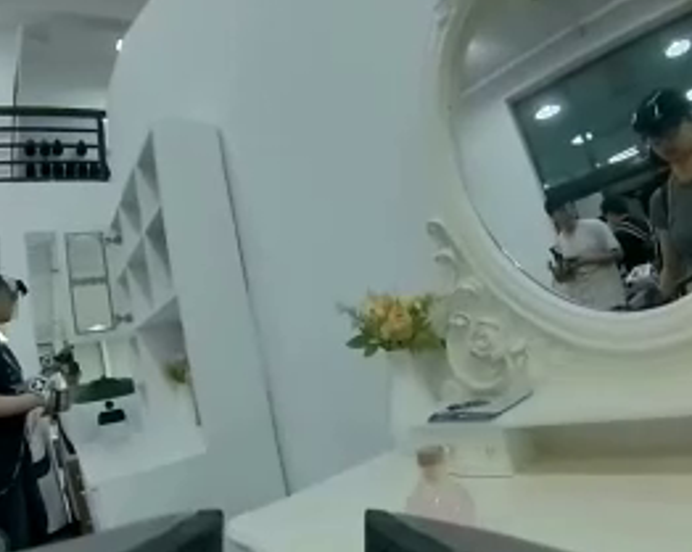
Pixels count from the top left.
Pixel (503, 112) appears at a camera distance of 0.64 metres.
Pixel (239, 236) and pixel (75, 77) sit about 4.10 metres from each other.
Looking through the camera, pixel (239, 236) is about 1.33 metres away.
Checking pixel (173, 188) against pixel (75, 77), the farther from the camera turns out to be pixel (75, 77).
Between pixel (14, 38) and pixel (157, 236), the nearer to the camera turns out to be pixel (157, 236).
